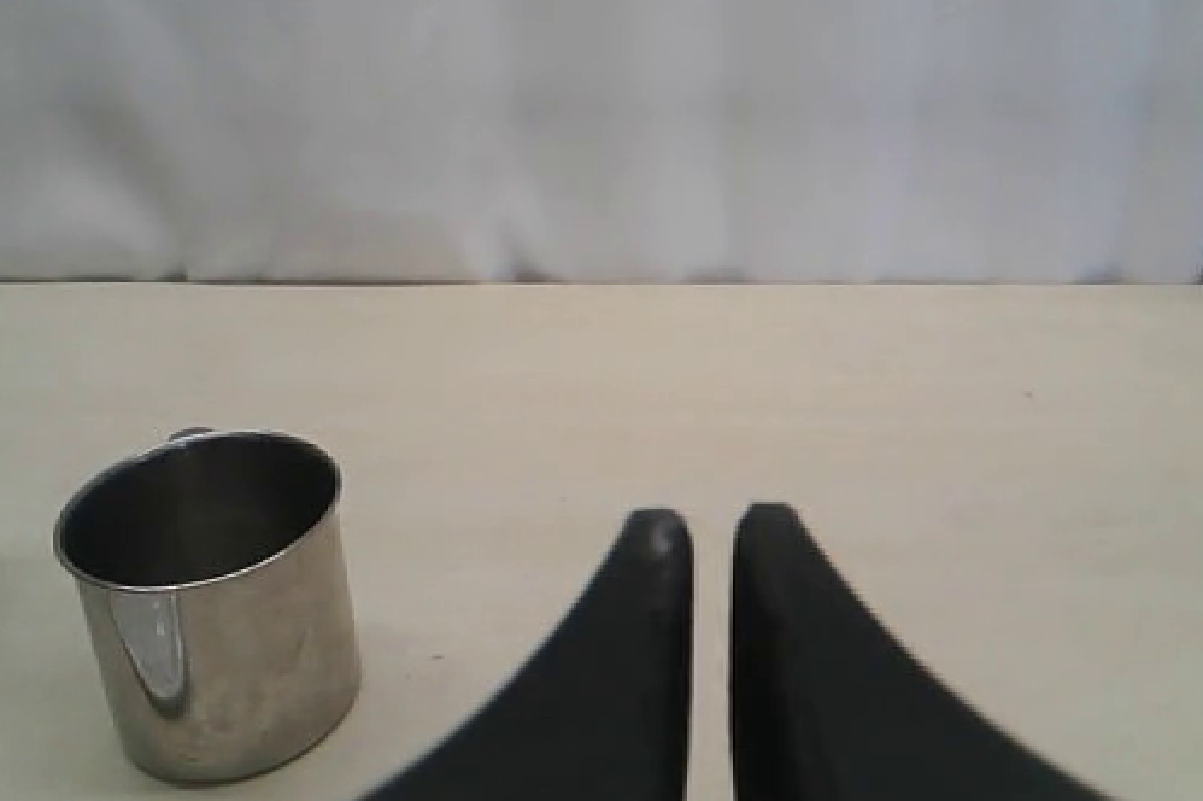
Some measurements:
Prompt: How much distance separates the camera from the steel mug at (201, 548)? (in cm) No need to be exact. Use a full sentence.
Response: In this image, the depth of the steel mug at (201, 548) is roughly 42 cm.

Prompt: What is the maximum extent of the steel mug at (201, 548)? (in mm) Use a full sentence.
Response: At full length, the steel mug at (201, 548) measures close to 111 mm.

